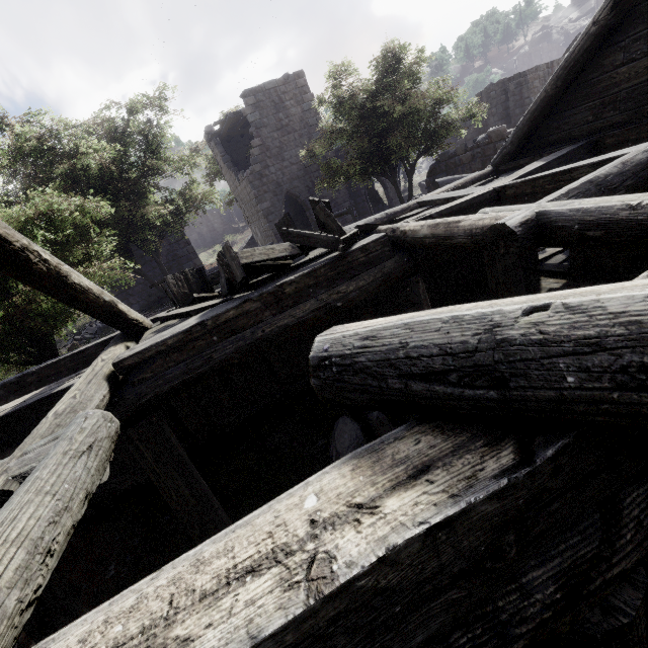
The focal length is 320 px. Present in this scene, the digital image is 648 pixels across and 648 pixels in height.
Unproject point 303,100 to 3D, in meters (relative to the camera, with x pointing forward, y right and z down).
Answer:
(19.73, -1.26, -13.60)

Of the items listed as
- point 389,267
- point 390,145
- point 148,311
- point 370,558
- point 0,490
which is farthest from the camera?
point 148,311

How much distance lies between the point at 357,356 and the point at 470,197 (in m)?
5.19

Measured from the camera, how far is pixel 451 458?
1094 millimetres

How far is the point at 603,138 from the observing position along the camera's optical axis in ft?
19.5

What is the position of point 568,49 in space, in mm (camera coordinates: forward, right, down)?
(20266, 15294, -17194)

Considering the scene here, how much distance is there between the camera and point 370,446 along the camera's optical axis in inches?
49.6

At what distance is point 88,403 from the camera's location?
3.49 meters

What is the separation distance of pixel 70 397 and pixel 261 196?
1854cm

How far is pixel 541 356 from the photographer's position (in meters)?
0.97

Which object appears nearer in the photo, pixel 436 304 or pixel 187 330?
pixel 187 330

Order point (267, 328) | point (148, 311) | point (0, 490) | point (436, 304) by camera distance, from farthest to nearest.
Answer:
point (148, 311), point (436, 304), point (267, 328), point (0, 490)

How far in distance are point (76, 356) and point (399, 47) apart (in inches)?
625

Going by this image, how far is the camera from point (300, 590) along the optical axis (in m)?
0.88

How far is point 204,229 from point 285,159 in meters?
35.5

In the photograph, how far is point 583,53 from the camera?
221 inches

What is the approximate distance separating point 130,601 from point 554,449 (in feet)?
4.65

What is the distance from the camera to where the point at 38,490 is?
6.24 ft

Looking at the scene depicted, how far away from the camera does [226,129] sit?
20.2 metres

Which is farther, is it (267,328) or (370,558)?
(267,328)

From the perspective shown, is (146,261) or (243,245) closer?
(146,261)

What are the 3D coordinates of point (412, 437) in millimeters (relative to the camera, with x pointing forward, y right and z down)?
(1222, 334, 429)

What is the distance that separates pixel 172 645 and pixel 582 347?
1382mm
